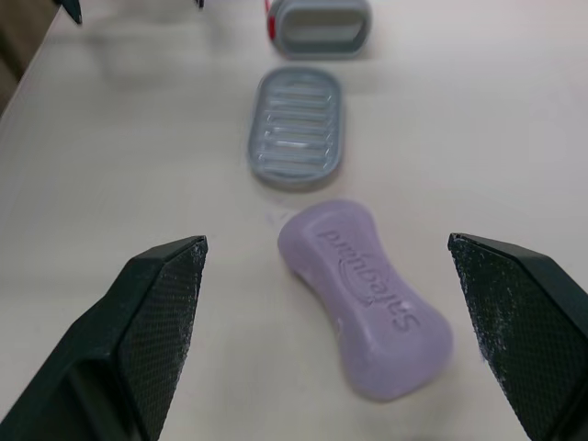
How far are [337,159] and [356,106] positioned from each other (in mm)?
59

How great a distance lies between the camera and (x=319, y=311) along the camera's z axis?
15.2 centimetres

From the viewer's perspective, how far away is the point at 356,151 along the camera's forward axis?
0.220m

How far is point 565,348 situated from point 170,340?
7.3 cm

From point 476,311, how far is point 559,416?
0.096ft

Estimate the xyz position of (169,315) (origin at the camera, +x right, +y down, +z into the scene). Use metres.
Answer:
(-0.026, 0.019, 0.074)

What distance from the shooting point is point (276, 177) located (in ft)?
0.662

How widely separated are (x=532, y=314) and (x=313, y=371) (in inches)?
3.48

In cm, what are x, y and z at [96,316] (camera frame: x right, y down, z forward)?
(-3.4, 1.6, 6.1)

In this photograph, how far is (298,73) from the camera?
0.806 ft

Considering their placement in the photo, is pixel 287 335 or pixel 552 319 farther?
pixel 287 335

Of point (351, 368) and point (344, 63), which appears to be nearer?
point (351, 368)

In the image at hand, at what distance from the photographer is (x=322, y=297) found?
149mm

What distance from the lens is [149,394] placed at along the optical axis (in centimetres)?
6.5

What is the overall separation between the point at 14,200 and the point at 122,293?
0.576ft

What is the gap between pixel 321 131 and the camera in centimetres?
22.3

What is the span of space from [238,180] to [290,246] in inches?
2.23

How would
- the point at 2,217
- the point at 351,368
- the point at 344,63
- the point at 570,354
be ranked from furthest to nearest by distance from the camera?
1. the point at 344,63
2. the point at 2,217
3. the point at 351,368
4. the point at 570,354

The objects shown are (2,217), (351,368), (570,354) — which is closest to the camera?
(570,354)

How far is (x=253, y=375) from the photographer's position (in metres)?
0.132

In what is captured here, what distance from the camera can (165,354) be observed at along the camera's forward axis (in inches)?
2.82

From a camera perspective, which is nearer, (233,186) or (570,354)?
(570,354)

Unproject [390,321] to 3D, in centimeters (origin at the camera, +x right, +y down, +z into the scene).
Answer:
(3.9, 4.1, 14.7)
